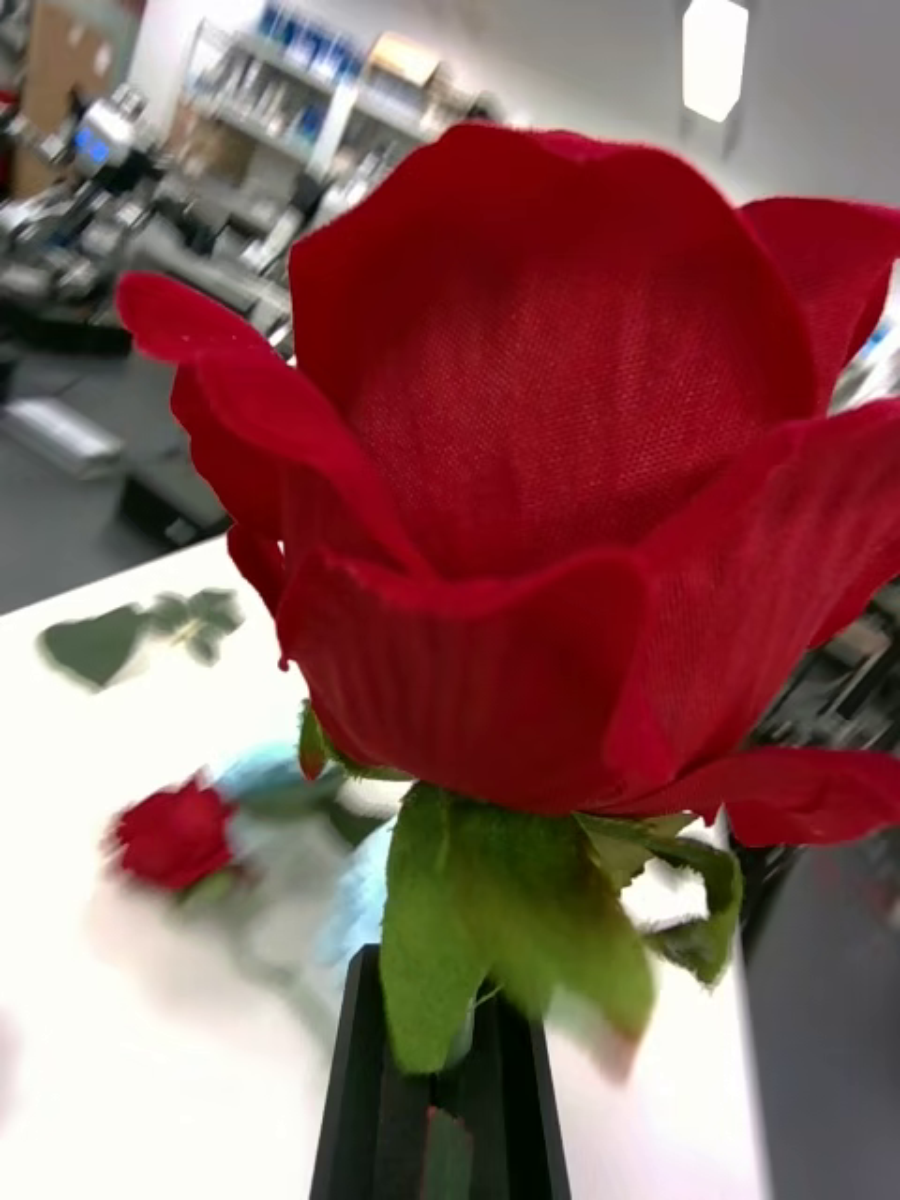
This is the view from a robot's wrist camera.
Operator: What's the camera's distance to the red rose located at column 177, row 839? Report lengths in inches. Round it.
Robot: 18
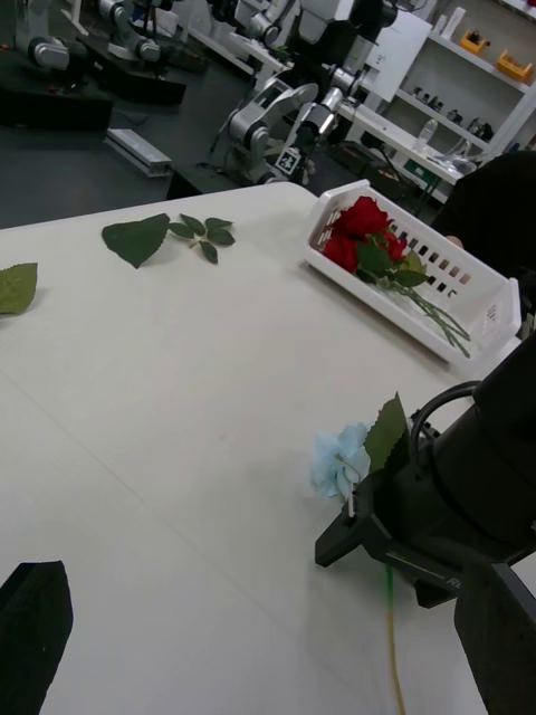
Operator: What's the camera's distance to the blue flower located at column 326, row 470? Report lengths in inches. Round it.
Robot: 16
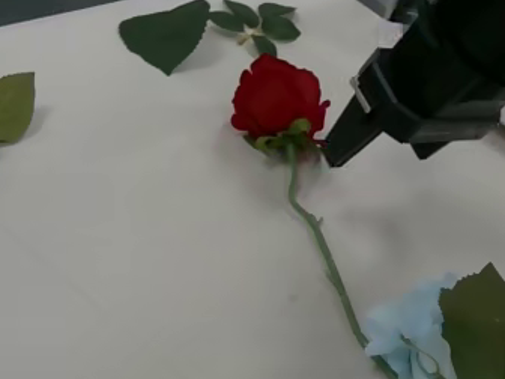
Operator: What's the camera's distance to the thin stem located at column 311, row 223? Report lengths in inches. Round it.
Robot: 18
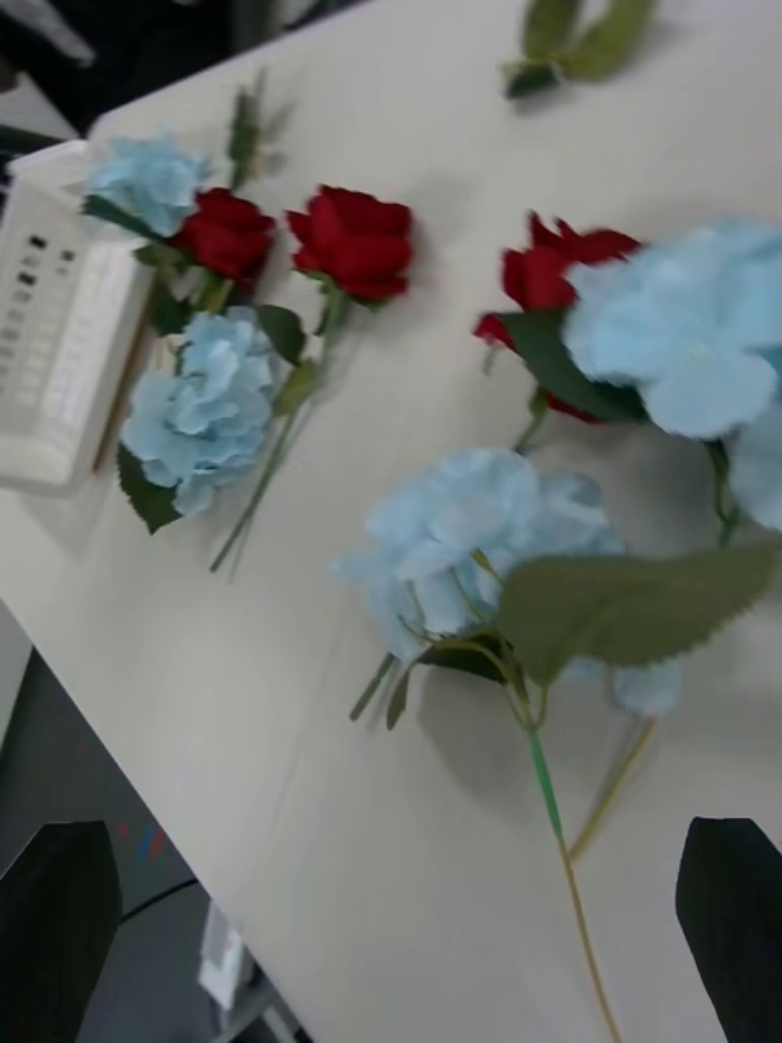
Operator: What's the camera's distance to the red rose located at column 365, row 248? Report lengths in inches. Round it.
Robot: 16
